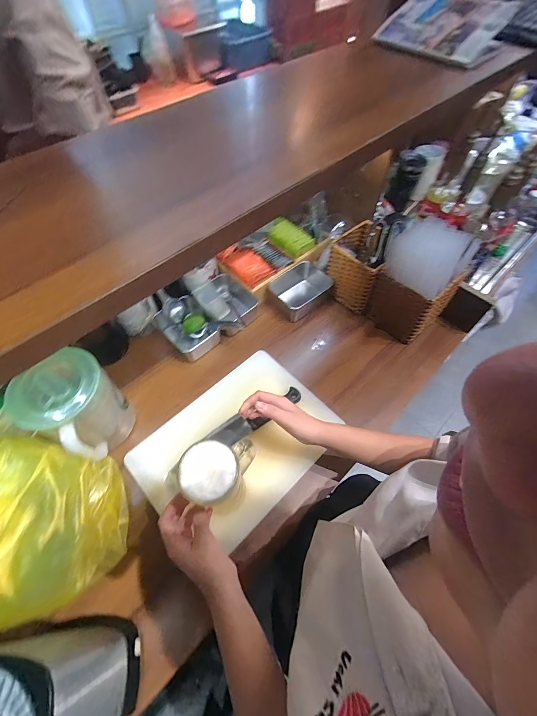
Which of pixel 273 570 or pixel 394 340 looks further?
pixel 394 340

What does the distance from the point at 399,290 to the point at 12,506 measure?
701mm

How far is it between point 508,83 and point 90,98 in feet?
3.08

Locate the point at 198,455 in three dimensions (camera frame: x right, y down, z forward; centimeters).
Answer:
(-8.8, 12.3, 38.6)

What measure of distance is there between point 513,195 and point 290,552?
2.757ft

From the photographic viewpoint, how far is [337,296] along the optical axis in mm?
736

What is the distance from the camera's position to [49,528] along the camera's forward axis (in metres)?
0.40

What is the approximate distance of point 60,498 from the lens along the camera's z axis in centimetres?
42.6

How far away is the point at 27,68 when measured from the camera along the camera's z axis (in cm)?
63.9

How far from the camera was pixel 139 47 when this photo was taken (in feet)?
5.19

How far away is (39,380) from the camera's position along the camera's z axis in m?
0.46

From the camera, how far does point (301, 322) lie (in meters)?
0.74

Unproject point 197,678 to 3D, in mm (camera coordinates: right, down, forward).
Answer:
(-166, 748, 714)

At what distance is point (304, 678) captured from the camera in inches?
8.87

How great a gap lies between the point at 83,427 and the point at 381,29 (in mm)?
1031

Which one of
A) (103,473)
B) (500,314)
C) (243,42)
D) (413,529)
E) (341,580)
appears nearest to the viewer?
(413,529)

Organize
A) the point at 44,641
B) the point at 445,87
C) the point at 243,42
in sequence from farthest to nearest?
1. the point at 243,42
2. the point at 445,87
3. the point at 44,641

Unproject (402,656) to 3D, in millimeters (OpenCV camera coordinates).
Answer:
(76, 169, 173)

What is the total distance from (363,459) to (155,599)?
0.39m

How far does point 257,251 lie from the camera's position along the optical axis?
0.74 meters

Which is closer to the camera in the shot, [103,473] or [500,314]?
[103,473]

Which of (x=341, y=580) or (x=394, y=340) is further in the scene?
(x=394, y=340)

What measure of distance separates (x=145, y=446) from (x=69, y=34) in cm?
90.7
